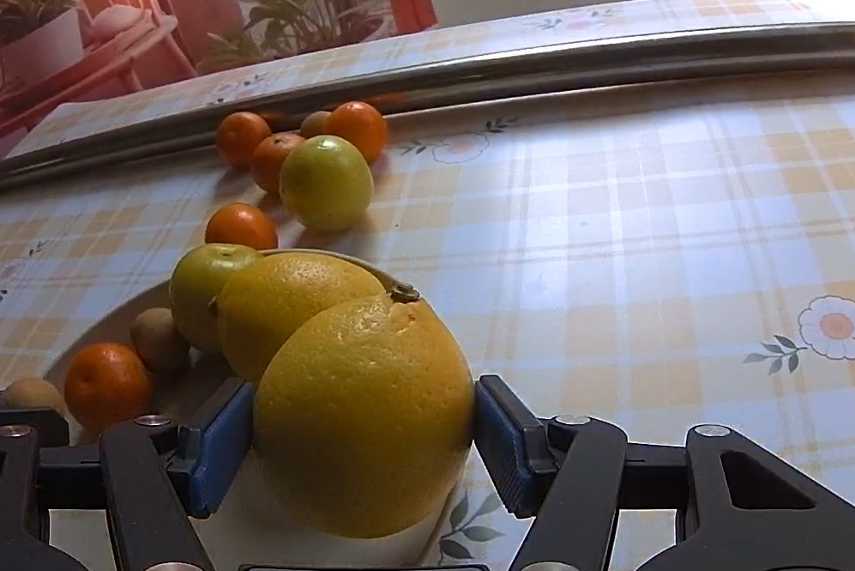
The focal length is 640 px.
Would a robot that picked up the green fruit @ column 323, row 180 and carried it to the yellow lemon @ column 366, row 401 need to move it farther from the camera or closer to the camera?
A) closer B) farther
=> A) closer
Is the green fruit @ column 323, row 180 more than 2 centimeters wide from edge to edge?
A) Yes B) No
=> A) Yes
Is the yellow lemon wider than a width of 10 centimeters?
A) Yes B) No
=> B) No
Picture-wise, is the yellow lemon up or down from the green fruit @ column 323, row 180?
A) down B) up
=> A) down
